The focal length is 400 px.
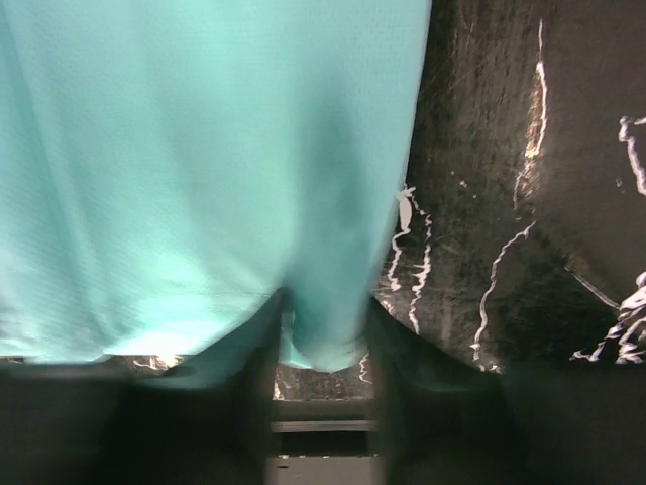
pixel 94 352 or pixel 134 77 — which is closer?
pixel 134 77

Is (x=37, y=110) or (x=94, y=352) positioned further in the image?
(x=94, y=352)

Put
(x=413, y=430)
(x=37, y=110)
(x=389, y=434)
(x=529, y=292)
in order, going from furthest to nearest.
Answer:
(x=529, y=292), (x=37, y=110), (x=389, y=434), (x=413, y=430)

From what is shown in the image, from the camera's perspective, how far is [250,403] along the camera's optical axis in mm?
87

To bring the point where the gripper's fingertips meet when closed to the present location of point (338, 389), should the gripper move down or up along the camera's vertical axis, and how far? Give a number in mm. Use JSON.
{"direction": "down", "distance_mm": 46}

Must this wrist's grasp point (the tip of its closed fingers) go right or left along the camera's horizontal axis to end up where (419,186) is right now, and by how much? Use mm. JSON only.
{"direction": "right", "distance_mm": 32}

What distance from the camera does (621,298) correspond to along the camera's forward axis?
147 millimetres

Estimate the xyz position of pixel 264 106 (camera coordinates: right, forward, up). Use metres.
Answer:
(-0.018, 0.114, 0.041)

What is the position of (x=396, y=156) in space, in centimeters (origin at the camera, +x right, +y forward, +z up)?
(2.1, 12.1, 2.8)

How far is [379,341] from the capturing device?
0.353ft

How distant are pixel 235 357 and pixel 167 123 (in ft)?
0.245

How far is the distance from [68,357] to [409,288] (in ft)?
0.478

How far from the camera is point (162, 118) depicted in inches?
4.60

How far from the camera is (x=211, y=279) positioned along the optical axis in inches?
5.76

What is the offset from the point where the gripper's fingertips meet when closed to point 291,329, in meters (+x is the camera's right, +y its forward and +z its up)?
(-0.012, 0.008, -0.014)

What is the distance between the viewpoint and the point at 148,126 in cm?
11.8

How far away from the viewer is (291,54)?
0.350ft

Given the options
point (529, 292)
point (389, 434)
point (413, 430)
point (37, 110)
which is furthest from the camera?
point (529, 292)

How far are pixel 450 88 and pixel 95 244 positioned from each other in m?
0.129

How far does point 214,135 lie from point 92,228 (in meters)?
0.058

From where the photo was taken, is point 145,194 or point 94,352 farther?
point 94,352

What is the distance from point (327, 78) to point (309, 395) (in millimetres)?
139

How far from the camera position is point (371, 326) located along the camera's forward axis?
0.403 ft

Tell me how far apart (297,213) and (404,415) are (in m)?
0.074

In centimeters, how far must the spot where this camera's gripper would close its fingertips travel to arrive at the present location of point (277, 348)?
2.9

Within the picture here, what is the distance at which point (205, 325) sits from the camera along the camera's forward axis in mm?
160

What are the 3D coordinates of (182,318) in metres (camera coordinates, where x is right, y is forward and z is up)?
(-0.058, 0.158, -0.029)
